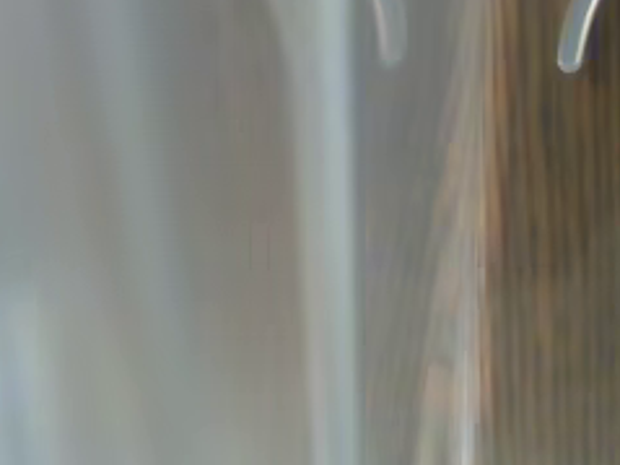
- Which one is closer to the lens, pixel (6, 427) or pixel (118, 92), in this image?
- pixel (118, 92)
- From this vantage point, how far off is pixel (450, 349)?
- 13.0cm
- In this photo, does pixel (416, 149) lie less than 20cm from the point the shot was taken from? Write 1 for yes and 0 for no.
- 1
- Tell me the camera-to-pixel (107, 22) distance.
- 12.2cm
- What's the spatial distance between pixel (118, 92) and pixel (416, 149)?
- 4.4cm
